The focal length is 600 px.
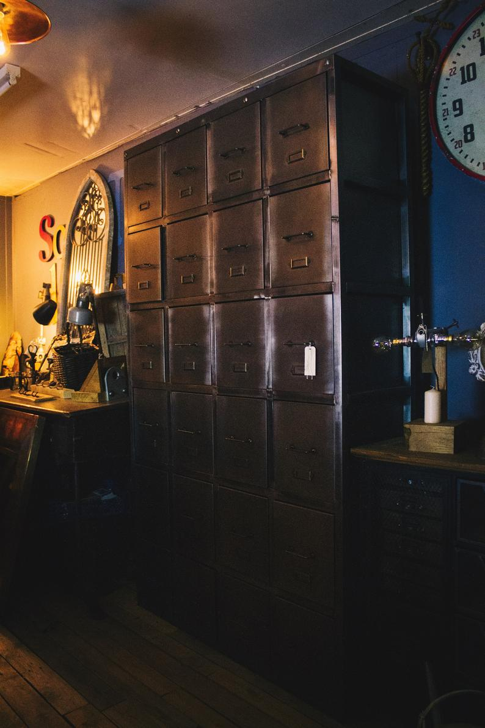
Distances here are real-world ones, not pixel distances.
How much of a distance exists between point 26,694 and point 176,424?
1323 millimetres

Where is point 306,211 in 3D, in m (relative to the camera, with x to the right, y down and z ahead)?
(0.25, -0.59, 2.31)

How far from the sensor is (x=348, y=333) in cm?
227

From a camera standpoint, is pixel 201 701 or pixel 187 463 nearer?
pixel 201 701

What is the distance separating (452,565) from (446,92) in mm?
1853

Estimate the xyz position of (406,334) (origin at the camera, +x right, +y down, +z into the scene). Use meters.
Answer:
(0.69, -0.13, 2.52)

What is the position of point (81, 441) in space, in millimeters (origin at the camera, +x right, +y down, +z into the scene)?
(-895, 431, 3309)

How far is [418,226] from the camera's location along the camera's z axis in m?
2.63

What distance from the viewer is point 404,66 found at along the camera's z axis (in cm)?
265

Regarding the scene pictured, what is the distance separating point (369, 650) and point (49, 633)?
1664 mm

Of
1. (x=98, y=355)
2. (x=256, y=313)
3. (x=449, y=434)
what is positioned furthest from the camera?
(x=98, y=355)

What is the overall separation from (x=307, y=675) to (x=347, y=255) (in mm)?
1676

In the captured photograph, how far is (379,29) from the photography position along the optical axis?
2746 mm

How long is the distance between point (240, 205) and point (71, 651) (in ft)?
7.31

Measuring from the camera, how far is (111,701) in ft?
8.04

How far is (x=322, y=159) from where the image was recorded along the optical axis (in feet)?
7.36

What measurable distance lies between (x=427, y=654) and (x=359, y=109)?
2.06m

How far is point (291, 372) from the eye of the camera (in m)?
2.39

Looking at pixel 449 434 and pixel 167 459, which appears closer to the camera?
pixel 449 434

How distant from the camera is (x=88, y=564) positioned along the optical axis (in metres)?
3.39

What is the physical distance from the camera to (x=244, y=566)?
264 centimetres

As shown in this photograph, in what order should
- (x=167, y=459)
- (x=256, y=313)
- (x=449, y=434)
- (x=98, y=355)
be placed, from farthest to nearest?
(x=98, y=355), (x=167, y=459), (x=256, y=313), (x=449, y=434)

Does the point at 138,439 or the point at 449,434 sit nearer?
the point at 449,434
